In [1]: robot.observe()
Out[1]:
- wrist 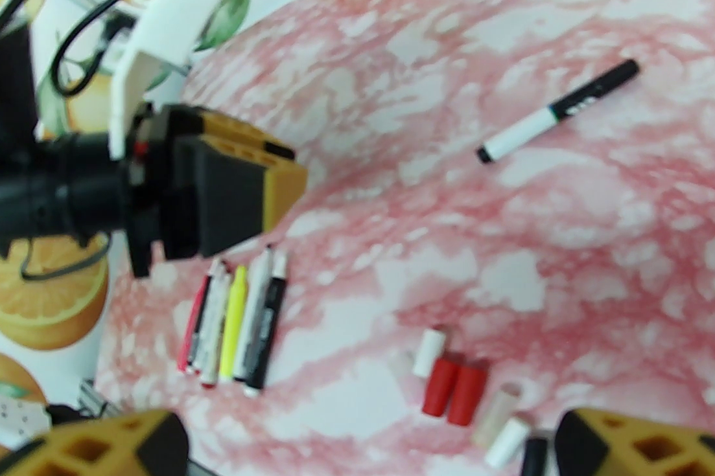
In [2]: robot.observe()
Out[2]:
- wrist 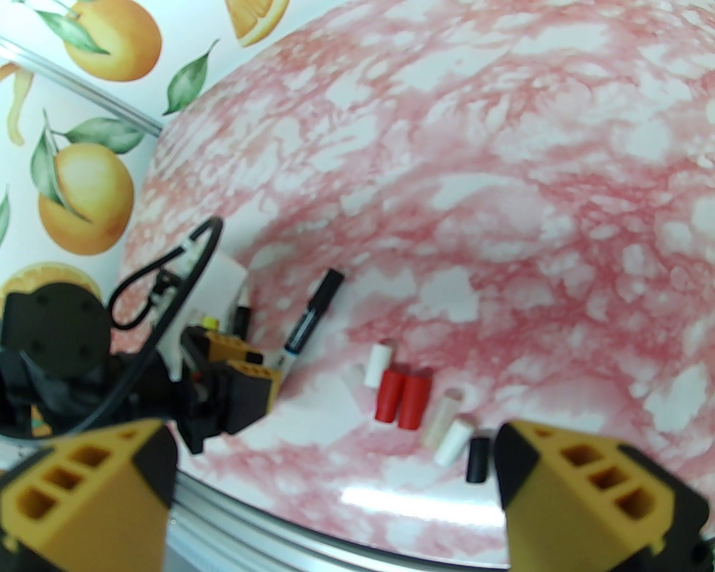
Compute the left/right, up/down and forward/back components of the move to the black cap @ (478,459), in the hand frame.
8.7cm right / 11.0cm down / 6.3cm forward

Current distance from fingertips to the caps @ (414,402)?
15.9cm

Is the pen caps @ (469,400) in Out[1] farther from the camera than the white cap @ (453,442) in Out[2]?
yes

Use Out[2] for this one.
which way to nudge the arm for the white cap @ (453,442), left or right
right

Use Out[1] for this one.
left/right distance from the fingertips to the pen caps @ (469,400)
5.6cm right

